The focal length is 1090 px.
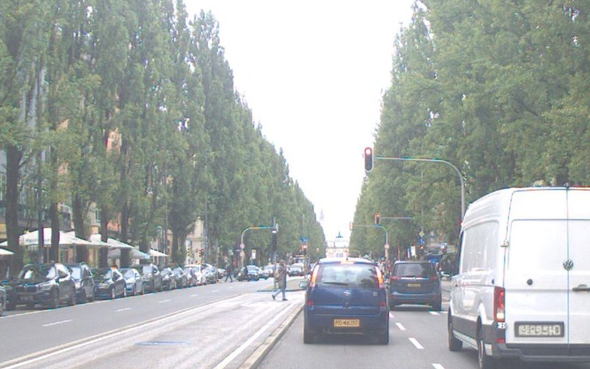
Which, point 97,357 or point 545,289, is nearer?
point 545,289

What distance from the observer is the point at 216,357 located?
664 inches

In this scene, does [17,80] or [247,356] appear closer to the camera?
[247,356]

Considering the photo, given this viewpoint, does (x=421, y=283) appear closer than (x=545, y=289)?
No

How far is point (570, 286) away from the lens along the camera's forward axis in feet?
46.0

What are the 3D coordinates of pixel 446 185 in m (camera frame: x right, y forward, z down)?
(10.75, 77.12, 0.07)

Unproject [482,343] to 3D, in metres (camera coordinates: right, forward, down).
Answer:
(2.72, 15.60, 2.19)

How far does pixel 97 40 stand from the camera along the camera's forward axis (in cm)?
7184

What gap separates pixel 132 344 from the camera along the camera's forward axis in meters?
19.5

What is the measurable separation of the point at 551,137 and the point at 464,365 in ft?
75.1

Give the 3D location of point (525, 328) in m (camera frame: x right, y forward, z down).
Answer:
(2.99, 13.98, 1.78)

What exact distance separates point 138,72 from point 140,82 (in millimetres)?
778

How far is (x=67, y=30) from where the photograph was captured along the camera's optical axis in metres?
64.8

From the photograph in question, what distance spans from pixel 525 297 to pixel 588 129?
83.6 feet

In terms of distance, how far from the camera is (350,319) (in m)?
20.7

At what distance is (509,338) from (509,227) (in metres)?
1.39

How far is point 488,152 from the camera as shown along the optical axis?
198 feet

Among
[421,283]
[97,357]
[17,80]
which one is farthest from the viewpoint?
[17,80]

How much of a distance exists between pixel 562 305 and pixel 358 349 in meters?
6.10

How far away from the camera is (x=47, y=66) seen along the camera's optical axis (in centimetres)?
5744

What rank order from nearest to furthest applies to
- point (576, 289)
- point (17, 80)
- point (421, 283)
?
1. point (576, 289)
2. point (421, 283)
3. point (17, 80)

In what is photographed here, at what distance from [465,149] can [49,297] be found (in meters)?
32.4

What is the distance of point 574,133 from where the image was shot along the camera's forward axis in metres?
37.5
